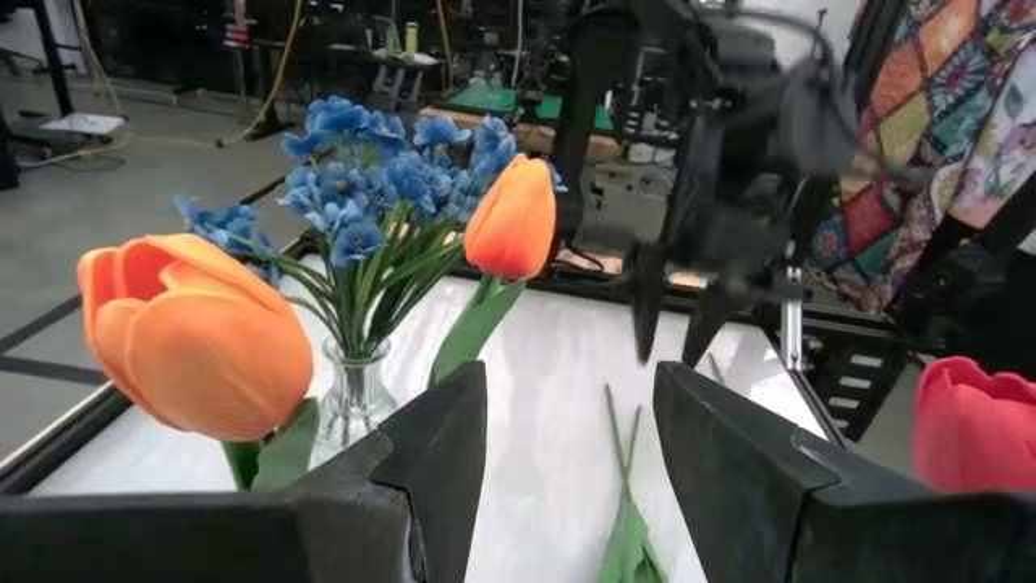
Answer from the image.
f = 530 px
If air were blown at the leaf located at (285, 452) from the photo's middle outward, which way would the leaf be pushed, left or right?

left

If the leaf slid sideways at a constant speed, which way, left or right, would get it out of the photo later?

right

